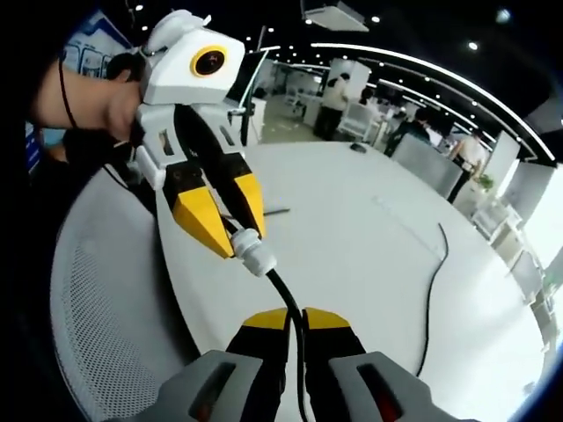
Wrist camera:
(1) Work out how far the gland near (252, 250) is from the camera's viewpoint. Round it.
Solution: Roughly 11cm.
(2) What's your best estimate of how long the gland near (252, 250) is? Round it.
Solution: That's around 3cm.
